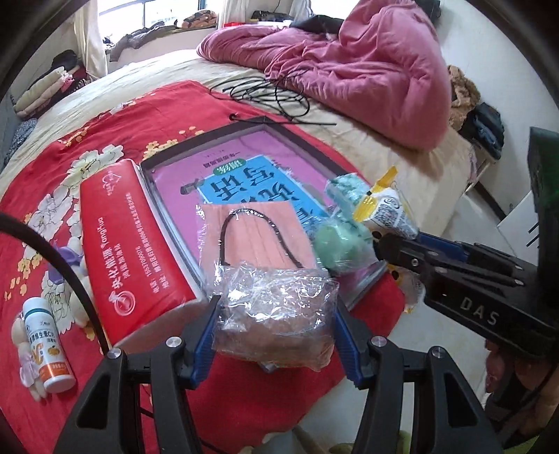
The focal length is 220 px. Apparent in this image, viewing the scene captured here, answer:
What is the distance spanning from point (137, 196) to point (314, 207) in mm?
201

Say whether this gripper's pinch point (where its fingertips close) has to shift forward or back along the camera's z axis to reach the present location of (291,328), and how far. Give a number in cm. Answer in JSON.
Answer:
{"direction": "back", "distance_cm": 3.6}

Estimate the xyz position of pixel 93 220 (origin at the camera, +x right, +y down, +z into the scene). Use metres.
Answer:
(-0.154, -0.020, 0.130)

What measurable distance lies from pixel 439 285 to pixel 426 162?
1.596 ft

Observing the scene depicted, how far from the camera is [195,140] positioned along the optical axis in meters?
0.285

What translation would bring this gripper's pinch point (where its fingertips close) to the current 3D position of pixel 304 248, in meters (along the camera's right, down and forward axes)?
(0.023, -0.031, 0.047)

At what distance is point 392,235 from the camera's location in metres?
0.135

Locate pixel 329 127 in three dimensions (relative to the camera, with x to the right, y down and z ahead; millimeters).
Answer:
(110, -245, 397)

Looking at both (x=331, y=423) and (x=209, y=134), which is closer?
(x=209, y=134)

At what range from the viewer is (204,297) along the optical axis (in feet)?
0.434

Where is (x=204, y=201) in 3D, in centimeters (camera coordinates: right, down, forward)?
(-9.1, -5.3, 25.4)

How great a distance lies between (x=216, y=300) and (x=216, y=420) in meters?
0.130

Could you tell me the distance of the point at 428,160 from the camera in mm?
409

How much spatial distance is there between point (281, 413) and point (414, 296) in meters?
0.158

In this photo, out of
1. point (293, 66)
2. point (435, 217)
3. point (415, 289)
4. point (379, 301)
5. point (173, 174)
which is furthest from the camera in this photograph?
point (293, 66)

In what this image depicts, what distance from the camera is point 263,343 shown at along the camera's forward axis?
0.311 ft

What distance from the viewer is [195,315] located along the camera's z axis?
0.438ft

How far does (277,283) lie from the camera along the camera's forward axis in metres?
0.107

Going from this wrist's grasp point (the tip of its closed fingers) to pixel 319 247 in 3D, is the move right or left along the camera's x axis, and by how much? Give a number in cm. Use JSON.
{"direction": "right", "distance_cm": 3.8}

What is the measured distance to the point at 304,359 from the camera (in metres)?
0.101

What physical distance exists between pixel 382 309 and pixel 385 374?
0.597ft

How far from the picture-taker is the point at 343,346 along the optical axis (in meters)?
0.083

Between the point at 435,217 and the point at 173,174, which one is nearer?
the point at 173,174

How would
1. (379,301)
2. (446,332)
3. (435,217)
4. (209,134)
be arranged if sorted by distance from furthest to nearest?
(446,332)
(435,217)
(209,134)
(379,301)

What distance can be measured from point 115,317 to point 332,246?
18.0 centimetres

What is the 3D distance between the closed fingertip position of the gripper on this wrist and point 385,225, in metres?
0.087

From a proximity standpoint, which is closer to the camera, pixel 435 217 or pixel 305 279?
pixel 305 279
